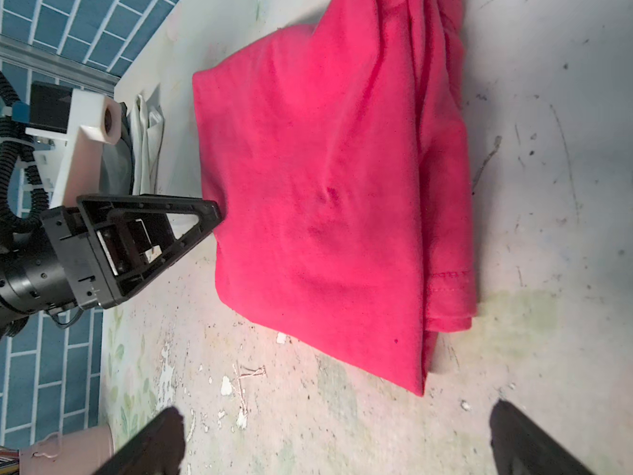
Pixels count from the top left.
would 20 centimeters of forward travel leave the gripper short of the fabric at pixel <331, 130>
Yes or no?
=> No
